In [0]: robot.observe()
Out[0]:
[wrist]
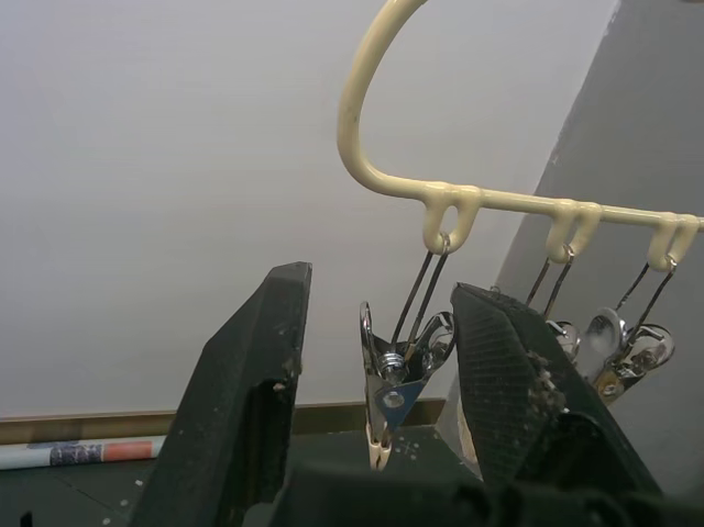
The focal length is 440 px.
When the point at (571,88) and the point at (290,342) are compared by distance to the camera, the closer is the point at (290,342).
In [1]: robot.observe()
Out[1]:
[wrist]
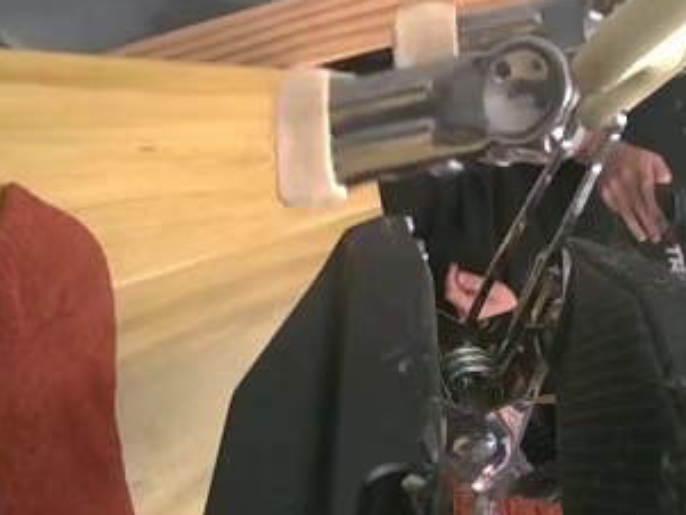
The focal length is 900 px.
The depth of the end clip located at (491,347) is 10.6 cm.
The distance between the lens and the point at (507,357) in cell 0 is 7.5 cm.
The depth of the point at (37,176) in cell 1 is 38.1 cm.
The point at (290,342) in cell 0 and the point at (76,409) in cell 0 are 89.2 cm apart.
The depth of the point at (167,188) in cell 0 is 63.1 cm.
